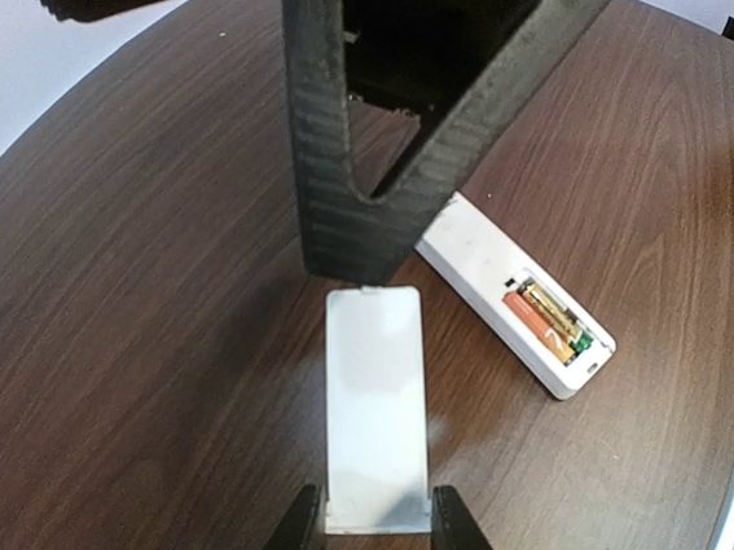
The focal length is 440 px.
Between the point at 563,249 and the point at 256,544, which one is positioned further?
the point at 563,249

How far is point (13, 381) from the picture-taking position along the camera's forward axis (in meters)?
0.227

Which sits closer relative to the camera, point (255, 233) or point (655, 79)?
point (255, 233)

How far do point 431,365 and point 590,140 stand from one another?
0.665 feet

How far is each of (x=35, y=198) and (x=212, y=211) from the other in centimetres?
21.0

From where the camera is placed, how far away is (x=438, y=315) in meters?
0.221

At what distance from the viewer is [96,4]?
0.318ft

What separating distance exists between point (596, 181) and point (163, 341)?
0.938ft

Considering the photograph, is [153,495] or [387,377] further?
[153,495]

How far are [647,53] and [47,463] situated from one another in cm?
59.5

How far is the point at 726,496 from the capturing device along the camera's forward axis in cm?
14.9

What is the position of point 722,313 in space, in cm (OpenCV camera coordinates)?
(21.1, 2.2, 19.8)

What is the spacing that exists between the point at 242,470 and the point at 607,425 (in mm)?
178

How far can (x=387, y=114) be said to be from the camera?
0.996 feet

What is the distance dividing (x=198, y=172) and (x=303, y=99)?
0.860 ft

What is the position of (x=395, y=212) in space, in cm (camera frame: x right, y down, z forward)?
(0.5, -1.0, 7.2)

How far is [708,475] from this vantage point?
0.157 m

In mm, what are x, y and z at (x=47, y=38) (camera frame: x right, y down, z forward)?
(-392, -290, 380)

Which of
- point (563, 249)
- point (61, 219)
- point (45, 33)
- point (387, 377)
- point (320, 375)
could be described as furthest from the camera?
point (45, 33)

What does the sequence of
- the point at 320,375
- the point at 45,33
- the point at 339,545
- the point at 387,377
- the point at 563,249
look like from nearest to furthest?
the point at 387,377 → the point at 339,545 → the point at 320,375 → the point at 563,249 → the point at 45,33

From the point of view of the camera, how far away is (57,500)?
185 millimetres

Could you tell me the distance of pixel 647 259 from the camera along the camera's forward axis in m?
0.222

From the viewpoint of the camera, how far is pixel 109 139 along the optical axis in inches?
13.45
